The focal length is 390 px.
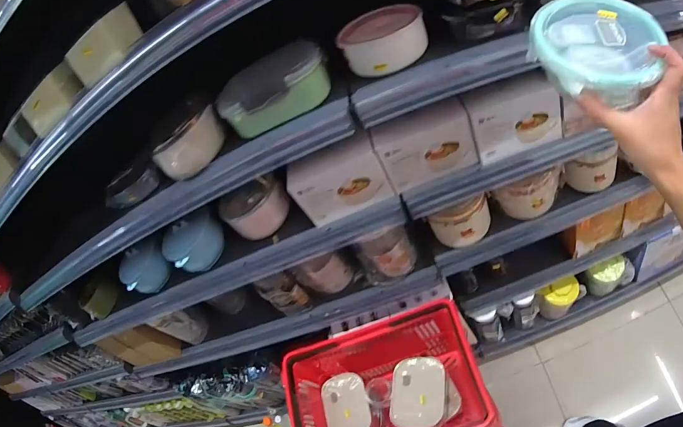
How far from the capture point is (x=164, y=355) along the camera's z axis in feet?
4.007

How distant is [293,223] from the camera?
2.704 ft

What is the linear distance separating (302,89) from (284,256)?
0.387m

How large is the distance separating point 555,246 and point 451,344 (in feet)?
1.659

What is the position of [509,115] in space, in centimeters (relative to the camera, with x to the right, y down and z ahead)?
(29.2, -17.6, 62.1)

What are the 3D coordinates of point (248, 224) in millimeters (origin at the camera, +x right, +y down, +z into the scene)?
(-197, 23, 800)

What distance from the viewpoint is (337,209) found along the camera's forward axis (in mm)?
749

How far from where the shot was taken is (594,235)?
917mm

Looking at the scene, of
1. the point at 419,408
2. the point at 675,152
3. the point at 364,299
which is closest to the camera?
the point at 675,152

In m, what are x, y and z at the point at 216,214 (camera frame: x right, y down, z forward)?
(-0.285, 0.002, 0.841)

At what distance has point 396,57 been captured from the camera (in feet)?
1.802

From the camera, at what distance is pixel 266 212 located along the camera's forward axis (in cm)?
80.1

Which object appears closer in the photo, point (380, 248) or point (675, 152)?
point (675, 152)

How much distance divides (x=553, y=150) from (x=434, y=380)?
23.60 inches

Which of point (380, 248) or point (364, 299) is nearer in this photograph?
point (380, 248)

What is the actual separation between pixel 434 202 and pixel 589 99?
1.432ft

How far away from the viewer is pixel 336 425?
3.075ft

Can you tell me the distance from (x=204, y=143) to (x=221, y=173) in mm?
61

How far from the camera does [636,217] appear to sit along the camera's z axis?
0.886 metres

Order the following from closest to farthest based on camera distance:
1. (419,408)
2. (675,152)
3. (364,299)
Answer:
1. (675,152)
2. (419,408)
3. (364,299)

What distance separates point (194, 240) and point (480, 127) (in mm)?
649

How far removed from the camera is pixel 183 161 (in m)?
0.617
